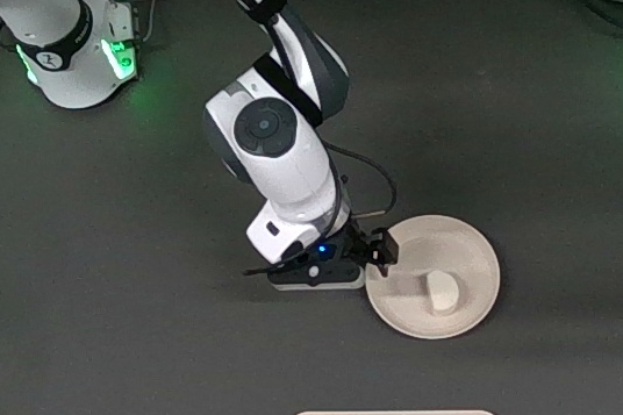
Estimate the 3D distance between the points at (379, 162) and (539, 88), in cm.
29.6
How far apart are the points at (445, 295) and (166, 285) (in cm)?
42.2
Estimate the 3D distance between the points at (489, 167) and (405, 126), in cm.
15.3
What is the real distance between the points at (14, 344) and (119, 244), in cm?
21.3
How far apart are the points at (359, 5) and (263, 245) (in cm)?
61.5
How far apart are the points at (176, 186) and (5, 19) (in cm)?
32.9
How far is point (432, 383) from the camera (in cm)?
107.8
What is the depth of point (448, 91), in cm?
123.9
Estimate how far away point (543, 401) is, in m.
1.062
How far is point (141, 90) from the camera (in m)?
1.273
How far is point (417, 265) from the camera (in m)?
1.134
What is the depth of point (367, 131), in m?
1.216
